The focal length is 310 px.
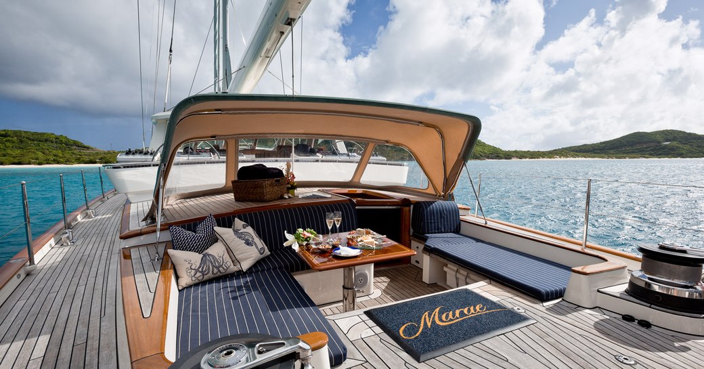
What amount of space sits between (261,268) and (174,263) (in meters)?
0.72

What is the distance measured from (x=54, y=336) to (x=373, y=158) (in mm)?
4478

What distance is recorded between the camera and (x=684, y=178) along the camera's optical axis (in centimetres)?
2855

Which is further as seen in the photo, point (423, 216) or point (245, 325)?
point (423, 216)

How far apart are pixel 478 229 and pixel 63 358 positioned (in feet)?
13.4

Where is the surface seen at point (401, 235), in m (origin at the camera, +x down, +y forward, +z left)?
(0.72, 4.26, -0.68)

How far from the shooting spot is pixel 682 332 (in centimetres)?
196

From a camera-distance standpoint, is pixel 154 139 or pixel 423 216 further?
pixel 154 139

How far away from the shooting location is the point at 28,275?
3213mm

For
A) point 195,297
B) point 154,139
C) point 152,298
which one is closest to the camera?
point 152,298

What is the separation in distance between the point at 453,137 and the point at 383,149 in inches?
60.0

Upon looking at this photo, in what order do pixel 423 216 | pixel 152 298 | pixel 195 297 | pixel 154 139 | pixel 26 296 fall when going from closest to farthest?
pixel 152 298, pixel 195 297, pixel 26 296, pixel 423 216, pixel 154 139

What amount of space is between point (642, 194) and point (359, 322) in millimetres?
26815

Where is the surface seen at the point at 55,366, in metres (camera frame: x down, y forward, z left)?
(1.08, 1.81, 1.76)

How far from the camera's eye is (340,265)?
219 cm

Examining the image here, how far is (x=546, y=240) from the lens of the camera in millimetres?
3326

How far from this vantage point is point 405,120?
12.8 ft

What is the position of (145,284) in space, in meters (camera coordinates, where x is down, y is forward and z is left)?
(0.66, 2.01, 1.36)

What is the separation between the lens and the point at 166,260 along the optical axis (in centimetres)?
246

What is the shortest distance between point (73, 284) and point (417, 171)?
15.1 ft

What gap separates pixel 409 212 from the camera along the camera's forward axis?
4203mm

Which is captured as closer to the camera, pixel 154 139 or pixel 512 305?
pixel 512 305

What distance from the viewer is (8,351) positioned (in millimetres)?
1949
